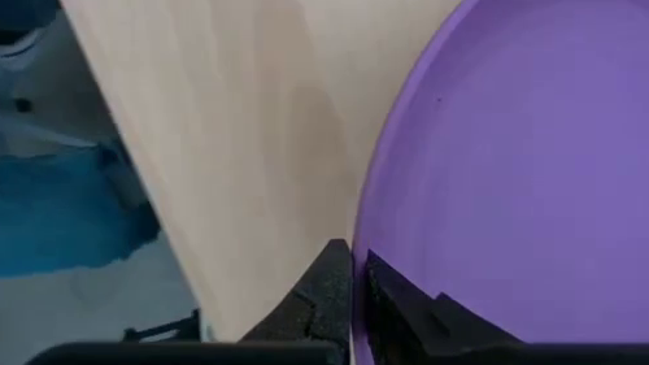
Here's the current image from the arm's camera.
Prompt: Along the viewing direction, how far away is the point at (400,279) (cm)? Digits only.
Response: 8.1

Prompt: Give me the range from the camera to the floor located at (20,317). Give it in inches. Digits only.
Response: 43.2

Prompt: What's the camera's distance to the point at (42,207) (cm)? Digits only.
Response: 44.8

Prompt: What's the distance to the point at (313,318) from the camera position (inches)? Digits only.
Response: 2.6

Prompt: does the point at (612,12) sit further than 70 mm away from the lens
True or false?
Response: true

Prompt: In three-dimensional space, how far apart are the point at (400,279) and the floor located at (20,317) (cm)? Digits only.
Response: 136.3

